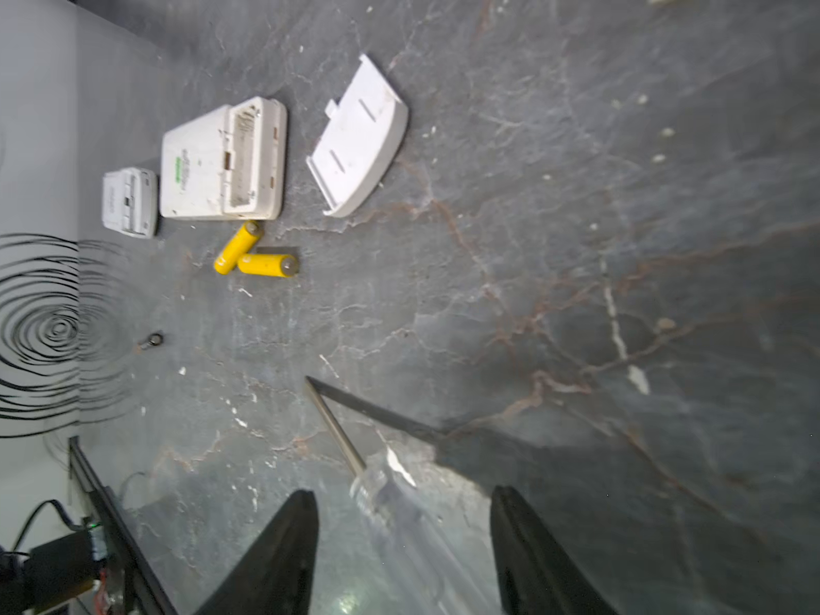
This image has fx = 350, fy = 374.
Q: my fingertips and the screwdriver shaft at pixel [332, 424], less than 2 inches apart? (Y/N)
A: N
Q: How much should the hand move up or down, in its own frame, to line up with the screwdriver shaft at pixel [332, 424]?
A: down 1.0 inches
